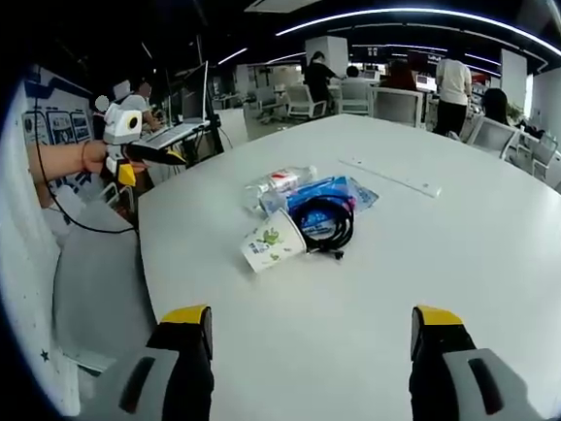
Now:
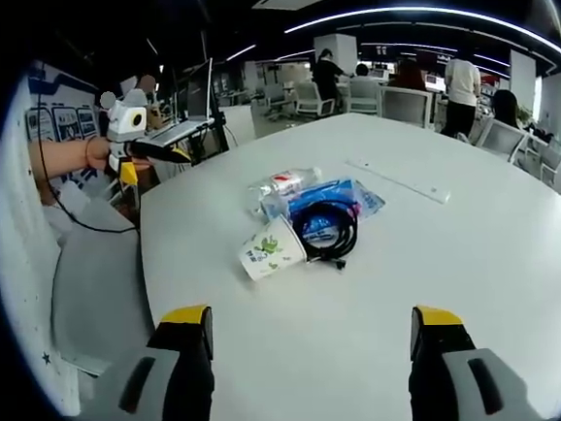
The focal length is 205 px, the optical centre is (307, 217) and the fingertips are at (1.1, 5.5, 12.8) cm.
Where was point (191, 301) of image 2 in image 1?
[190, 299]
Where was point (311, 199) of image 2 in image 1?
[307, 195]
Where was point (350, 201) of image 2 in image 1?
[346, 195]
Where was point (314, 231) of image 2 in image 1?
[312, 225]
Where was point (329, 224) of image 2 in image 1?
[326, 218]
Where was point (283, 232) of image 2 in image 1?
[283, 224]
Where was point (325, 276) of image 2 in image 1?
[324, 267]
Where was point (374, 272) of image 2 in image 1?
[371, 262]
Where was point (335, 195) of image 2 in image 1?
[331, 190]
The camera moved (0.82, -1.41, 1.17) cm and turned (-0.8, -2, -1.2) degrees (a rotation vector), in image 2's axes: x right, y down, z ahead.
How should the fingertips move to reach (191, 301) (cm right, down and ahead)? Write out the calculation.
Same point in image 1: (190, 299)
Lens distortion: too large to triangulate
Depth by eye: about 25.8 cm
Right of the camera: about -17.8 cm
Down from the camera: about 12.9 cm
Offset = (right, down, depth) - fingertips = (-17.8, 12.9, 25.8) - (1.1, 5.5, 12.8) = (-18.9, 7.4, 13.0) cm
Between the fingers? no
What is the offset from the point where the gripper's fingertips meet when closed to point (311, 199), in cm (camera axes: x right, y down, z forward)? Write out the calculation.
Same point in image 1: (307, 195)
Lens distortion: small
Without the rotation = (307, 195) rotated by (0.8, 2, 1.2) degrees = (315, 192)
Shift in y = 192 - 199 = -7 px, too small to triangulate
Depth by eye: about 35.9 cm
Right of the camera = (x - centre x) * depth / focal length = (311 - 307) * 35.9 / 205 = 0.7 cm
Down from the camera = (y - centre y) * depth / focal length = (199 - 217) * 35.9 / 205 = -3.2 cm
Offset = (right, down, depth) - fingertips = (0.7, -3.2, 35.9) - (1.1, 5.5, 12.8) = (-0.4, -8.7, 23.1) cm
Between the fingers? no
